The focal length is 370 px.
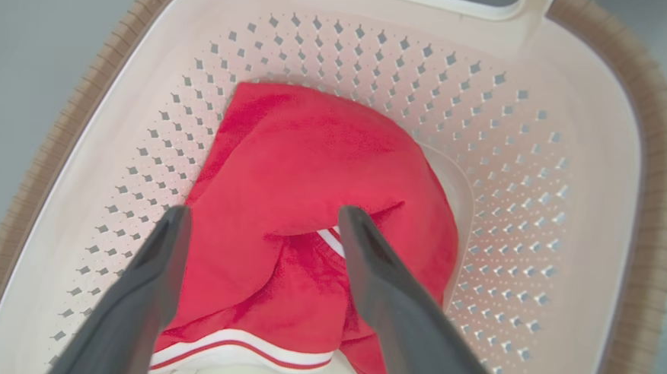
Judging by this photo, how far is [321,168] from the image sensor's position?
0.784ft

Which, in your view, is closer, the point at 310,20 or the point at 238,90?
the point at 310,20

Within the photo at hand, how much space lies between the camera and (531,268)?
195 mm

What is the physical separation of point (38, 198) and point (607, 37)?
0.805 ft

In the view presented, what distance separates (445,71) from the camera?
0.665 ft

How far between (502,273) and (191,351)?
0.709 feet

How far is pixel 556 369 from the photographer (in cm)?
15.9

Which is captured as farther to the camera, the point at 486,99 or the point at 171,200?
the point at 171,200

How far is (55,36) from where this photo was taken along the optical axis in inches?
14.77

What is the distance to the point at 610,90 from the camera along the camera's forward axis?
6.09 inches

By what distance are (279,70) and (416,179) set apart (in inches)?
4.44

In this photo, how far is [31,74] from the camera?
1.204 ft

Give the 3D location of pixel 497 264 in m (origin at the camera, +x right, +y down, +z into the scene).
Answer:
(0.090, 0.043, 0.225)

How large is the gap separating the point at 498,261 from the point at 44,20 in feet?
1.699

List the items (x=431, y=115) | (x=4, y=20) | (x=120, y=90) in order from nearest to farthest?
(x=120, y=90) < (x=431, y=115) < (x=4, y=20)

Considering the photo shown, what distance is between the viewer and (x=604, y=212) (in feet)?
0.526

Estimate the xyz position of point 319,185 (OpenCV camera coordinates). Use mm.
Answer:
(-9, 0, 232)

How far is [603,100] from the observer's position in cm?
15.9

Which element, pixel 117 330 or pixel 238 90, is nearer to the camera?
pixel 117 330

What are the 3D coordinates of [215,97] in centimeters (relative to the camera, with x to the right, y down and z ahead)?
(-8.0, -6.1, 24.5)

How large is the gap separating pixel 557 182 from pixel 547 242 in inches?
1.10

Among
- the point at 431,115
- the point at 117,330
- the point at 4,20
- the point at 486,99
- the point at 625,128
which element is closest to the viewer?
the point at 117,330

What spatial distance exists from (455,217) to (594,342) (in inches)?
5.45
